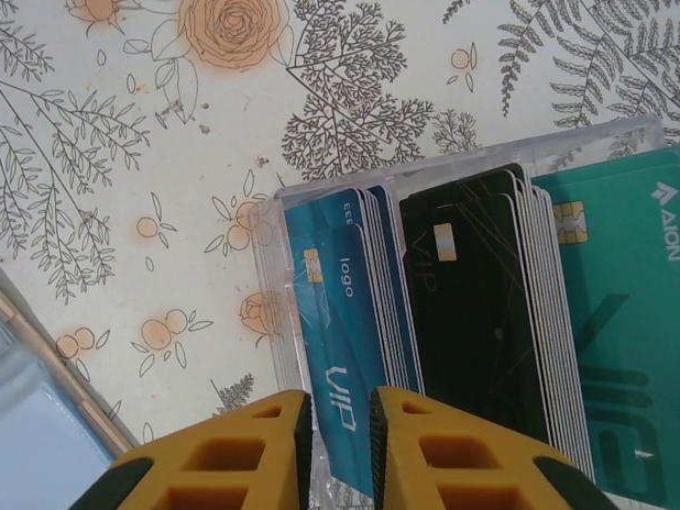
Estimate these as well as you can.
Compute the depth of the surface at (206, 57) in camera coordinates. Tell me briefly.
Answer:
170 millimeters or so.
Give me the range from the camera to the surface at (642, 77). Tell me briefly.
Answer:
The surface at (642, 77) sits about 167 millimeters away.
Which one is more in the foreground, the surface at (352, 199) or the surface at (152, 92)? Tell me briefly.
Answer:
I'd say the surface at (352, 199).
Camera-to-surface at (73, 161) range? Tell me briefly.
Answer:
About 172 millimeters.
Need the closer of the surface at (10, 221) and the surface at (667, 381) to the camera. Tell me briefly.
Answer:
The surface at (667, 381) is nearer.
